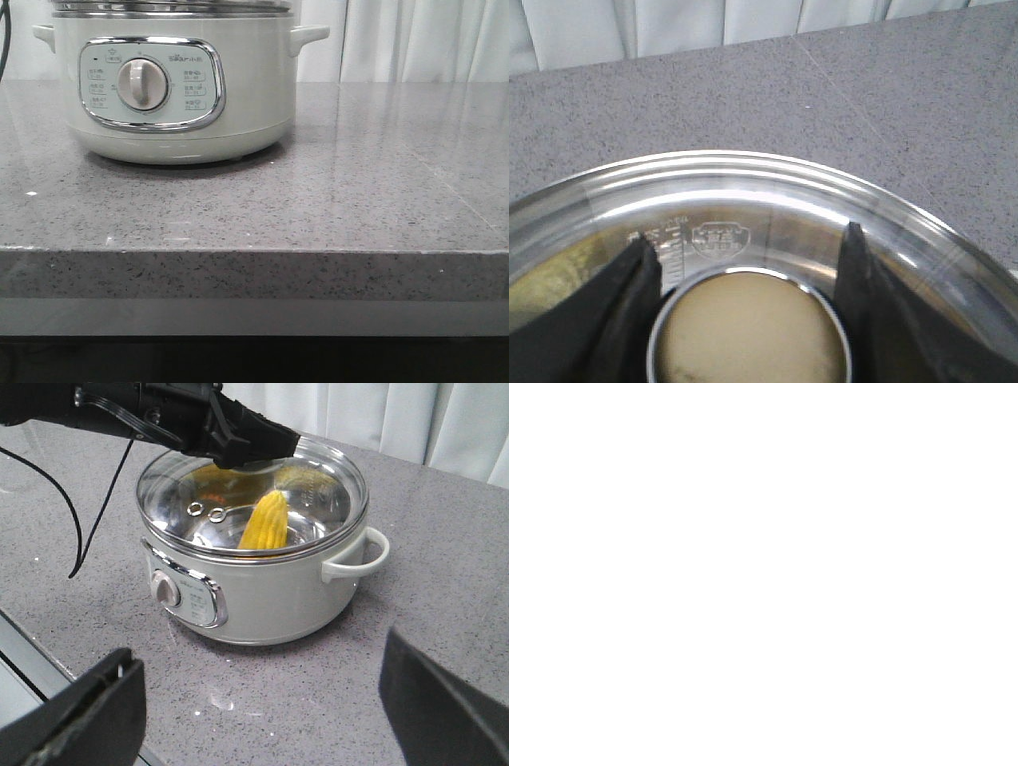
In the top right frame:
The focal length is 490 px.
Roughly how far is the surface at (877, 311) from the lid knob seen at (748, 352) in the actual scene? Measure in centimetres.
2.7 cm

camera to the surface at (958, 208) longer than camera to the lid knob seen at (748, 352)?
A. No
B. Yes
B

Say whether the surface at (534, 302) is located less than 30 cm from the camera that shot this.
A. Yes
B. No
A

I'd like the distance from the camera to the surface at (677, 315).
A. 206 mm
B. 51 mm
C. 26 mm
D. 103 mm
D

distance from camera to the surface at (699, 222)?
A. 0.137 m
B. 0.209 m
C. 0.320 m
B

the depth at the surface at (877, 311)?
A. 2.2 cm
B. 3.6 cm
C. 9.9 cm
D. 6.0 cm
C

